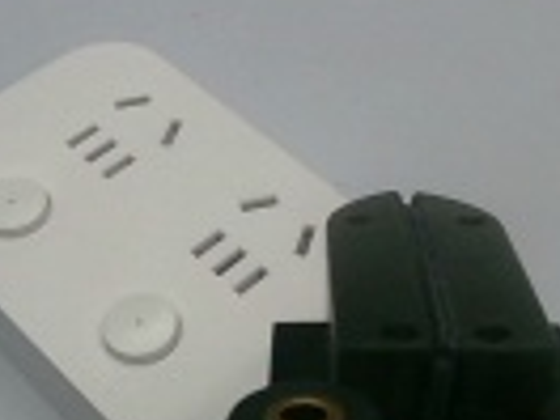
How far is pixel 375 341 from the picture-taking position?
0.083 meters

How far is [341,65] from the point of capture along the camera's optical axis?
0.267 meters

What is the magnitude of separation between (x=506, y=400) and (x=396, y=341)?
1.1 cm

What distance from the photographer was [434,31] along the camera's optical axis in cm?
27.4

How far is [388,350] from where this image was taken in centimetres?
8.2

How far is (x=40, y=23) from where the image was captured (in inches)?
11.20

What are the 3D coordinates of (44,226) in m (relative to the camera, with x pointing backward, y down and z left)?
(-0.193, 0.004, 0.048)

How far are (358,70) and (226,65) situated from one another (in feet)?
0.123

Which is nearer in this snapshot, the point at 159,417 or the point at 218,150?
the point at 159,417

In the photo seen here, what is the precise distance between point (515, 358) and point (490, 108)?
0.593 ft

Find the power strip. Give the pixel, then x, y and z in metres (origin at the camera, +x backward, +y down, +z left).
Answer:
(99, 239), at (-0.190, 0.006, 0.036)

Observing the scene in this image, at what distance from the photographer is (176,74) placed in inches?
8.65

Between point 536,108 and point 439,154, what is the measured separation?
0.107ft

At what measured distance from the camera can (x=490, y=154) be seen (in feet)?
0.795

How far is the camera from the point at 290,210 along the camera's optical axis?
192 millimetres

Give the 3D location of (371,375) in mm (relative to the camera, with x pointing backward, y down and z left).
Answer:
(-83, 15, -8)
